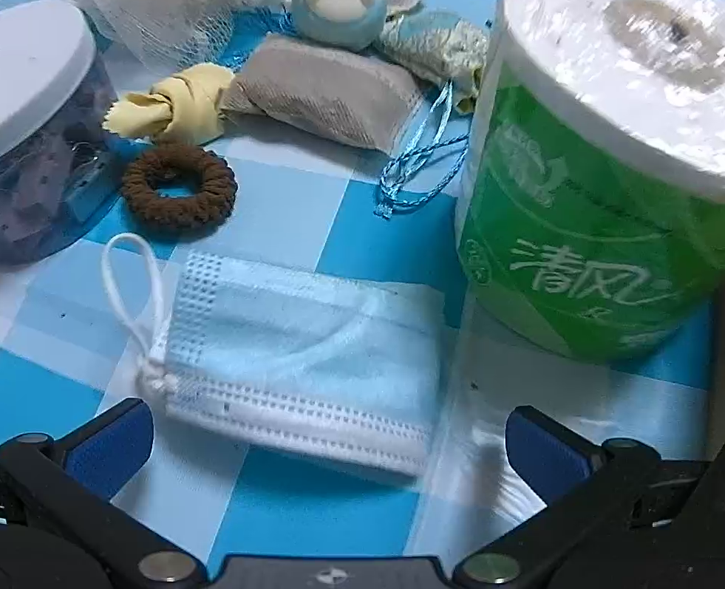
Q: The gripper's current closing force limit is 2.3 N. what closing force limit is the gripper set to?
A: 2.3 N
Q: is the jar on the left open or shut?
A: Shut, lid on
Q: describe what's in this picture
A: A gripper is over a blue and white checked surface with a light blue face mask, a roll in green packaging, a brown hair tie, a lidded jar and some small pouches.
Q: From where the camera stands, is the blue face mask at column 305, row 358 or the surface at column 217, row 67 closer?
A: That would be the blue face mask at column 305, row 358.
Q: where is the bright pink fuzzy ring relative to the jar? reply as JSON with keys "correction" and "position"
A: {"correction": "the ring is brown, not pink", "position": "to the right of the jar"}
